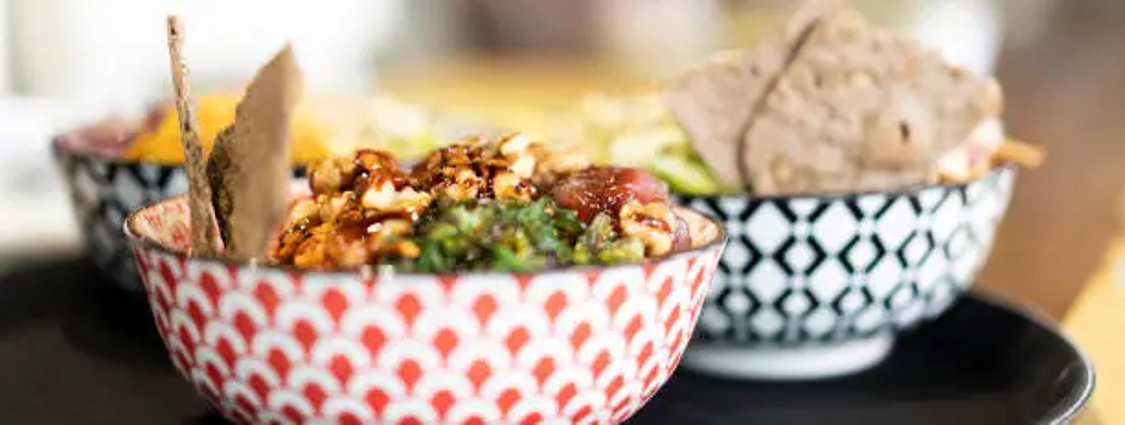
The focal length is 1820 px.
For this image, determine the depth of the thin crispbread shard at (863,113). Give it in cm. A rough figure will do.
approx. 56 cm
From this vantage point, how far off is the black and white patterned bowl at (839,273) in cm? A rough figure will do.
approx. 53 cm
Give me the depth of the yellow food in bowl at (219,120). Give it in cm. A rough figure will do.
approx. 60 cm
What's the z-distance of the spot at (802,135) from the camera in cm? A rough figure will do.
approx. 56 cm
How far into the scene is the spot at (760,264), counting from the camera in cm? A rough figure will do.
approx. 53 cm
